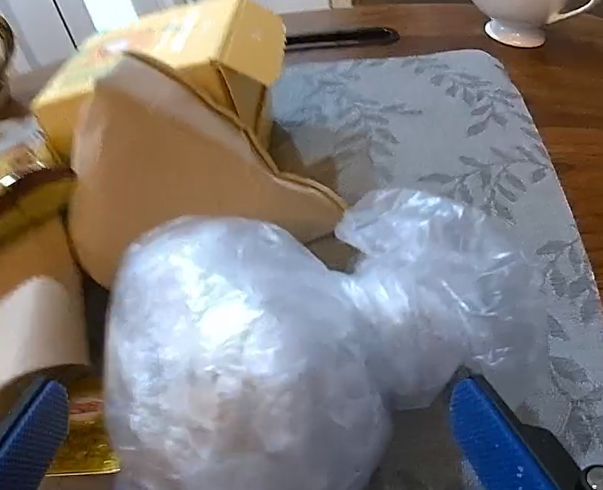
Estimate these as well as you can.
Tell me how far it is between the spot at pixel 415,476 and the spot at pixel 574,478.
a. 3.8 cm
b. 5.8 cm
b. 5.8 cm
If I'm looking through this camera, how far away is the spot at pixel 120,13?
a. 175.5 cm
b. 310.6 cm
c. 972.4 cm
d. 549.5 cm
a. 175.5 cm
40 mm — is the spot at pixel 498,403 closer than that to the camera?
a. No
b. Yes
a. No
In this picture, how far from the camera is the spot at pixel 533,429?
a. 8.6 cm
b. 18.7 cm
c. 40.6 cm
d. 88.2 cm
a. 8.6 cm
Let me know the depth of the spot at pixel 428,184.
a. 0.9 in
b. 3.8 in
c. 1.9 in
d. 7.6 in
d. 7.6 in
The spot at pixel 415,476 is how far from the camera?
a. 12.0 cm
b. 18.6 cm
a. 12.0 cm
